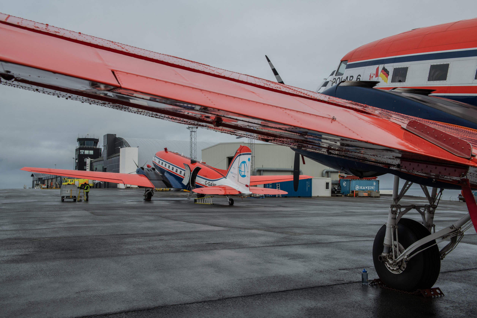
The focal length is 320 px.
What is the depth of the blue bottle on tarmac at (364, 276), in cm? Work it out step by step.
Edge pixels: (364, 268), (364, 284)
Real size ~ 30.4 cm
Apparent size = 284 - 268 = 16 px
Distance = focal length * real size / apparent size = 320 * 30.4 / 16 = 608.0 cm
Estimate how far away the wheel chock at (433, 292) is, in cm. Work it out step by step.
Edge pixels: (421, 293), (441, 291)
Real size ~ 33.7 cm
Apparent size = sqrt((441 - 421)**2 + (293 - 291)**2) = 20 px
Distance = focal length * real size / apparent size = 320 * 33.7 / 20 = 539.2 cm
